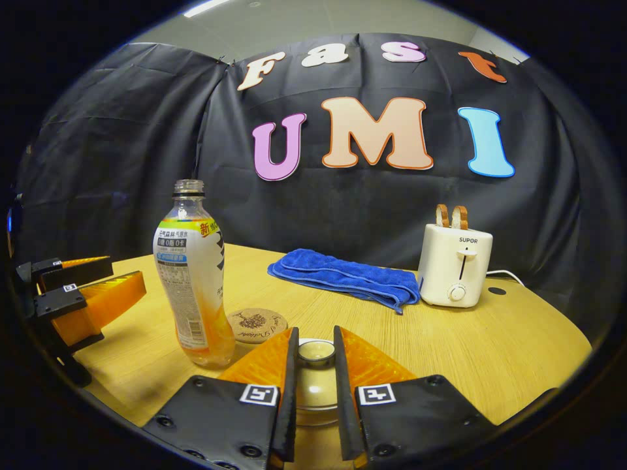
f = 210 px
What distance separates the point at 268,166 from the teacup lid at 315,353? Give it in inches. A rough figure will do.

36 inches

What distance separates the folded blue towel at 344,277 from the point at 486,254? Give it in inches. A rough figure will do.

12 inches

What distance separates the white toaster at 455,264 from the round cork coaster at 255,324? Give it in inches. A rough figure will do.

14 inches

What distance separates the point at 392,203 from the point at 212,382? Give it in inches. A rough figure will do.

28 inches

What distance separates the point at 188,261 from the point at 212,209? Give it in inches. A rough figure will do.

41 inches

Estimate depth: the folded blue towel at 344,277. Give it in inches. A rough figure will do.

17 inches

